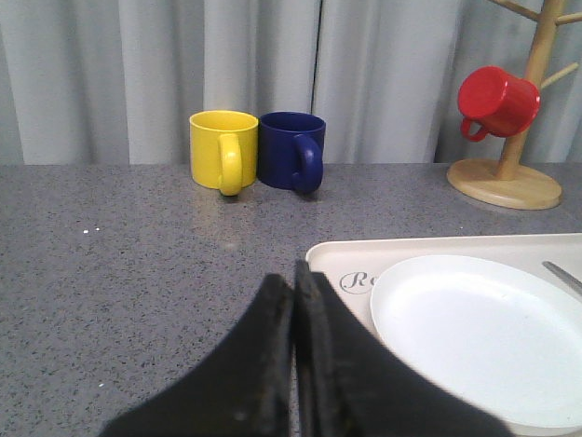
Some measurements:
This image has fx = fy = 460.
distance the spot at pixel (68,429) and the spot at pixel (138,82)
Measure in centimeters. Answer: 44 centimeters.
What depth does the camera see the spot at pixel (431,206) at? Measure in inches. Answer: 23 inches.
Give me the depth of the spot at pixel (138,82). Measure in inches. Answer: 23 inches.
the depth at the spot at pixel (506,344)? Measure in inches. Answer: 14 inches.
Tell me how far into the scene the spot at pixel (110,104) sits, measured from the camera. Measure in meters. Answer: 0.63 meters.
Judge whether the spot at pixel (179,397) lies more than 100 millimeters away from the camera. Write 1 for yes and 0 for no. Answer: 0
